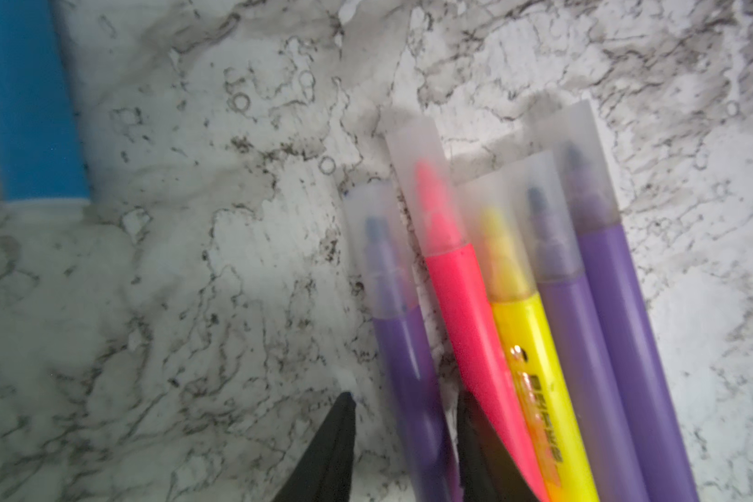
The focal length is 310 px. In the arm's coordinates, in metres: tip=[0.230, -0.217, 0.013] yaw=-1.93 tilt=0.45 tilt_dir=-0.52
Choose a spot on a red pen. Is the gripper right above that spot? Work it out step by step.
Red pen: at (436, 188)
Spot straight below the gripper: (402, 405)
Gap right in the image ≈ 0.010 m
Gap up in the image ≈ 0.062 m
Image right, in the arm's axes = (cos(yaw), sin(yaw)) = (cos(-1.93), sin(-1.93)) = (-0.352, -0.936)
Image up, in the arm's axes = (-sin(yaw), cos(yaw)) = (0.936, -0.352)
Move = gap right · image right + gap up · image up = 0.010 · (-0.352, -0.936) + 0.062 · (0.936, -0.352) = (0.055, -0.031) m
New position = tip + move = (0.230, -0.217) + (0.055, -0.031) = (0.285, -0.248) m
Length of the move = √(0.055² + (-0.031)²) = 0.063 m
Lined up (within 0.02 m)? 0.063 ≥ 0.02, so no
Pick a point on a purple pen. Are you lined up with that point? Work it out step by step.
Purple pen: at (378, 234)
Spot straight below the gripper: (402, 405)
Gap right in the image ≈ -0.007 m
Gap up in the image ≈ 0.050 m
Image right, in the arm's axes = (cos(yaw), sin(yaw)) = (cos(-1.93), sin(-1.93)) = (-0.352, -0.936)
Image up, in the arm's axes = (-sin(yaw), cos(yaw)) = (0.936, -0.352)
Move = gap right · image right + gap up · image up = -0.007 · (-0.352, -0.936) + 0.050 · (0.936, -0.352) = (0.049, -0.011) m
New position = tip + move = (0.230, -0.217) + (0.049, -0.011) = (0.279, -0.228) m
Length of the move = √(0.049² + (-0.011)²) = 0.050 m
Lined up (within 0.02 m)? 0.050 ≥ 0.02, so no
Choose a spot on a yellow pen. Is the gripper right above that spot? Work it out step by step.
Yellow pen: at (519, 313)
Spot straight below the gripper: (402, 405)
Gap right in the image ≈ 0.033 m
Gap up in the image ≈ 0.028 m
Image right, in the arm's axes = (cos(yaw), sin(yaw)) = (cos(-1.93), sin(-1.93)) = (-0.352, -0.936)
Image up, in the arm's axes = (-sin(yaw), cos(yaw)) = (0.936, -0.352)
Move = gap right · image right + gap up · image up = 0.033 · (-0.352, -0.936) + 0.028 · (0.936, -0.352) = (0.015, -0.041) m
New position = tip + move = (0.230, -0.217) + (0.015, -0.041) = (0.245, -0.258) m
Length of the move = √(0.015² + (-0.041)²) = 0.044 m
Lined up (within 0.02 m)? 0.044 ≥ 0.02, so no
